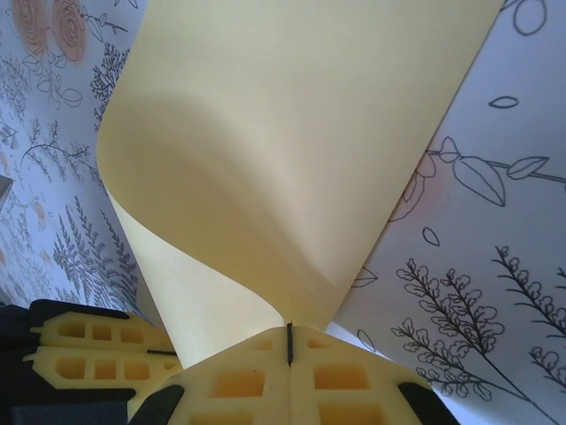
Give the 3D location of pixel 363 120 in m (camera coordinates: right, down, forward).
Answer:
(0.017, -0.020, 0.077)

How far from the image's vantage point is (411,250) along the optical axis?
0.08 metres

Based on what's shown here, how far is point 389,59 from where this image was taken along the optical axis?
7.1 cm

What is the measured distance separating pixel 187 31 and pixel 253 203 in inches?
2.08

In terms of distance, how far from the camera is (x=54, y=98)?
0.17 m

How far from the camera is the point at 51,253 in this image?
0.25m

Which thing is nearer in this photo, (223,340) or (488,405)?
(488,405)

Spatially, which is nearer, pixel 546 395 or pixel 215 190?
pixel 546 395

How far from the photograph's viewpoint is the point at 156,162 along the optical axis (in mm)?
107

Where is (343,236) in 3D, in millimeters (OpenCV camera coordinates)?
(15, 6, 88)

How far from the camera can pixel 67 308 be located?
0.487ft

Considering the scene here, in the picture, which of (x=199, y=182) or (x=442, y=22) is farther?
(x=199, y=182)

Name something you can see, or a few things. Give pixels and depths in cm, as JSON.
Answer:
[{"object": "paper", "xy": [292, 132], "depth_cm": 8.7}]

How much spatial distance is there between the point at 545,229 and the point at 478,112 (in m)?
0.03

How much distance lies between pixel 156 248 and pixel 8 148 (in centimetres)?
20.9

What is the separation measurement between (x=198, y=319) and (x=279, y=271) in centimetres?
3.9

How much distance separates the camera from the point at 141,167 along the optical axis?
11.0 cm

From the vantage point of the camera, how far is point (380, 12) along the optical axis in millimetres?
69
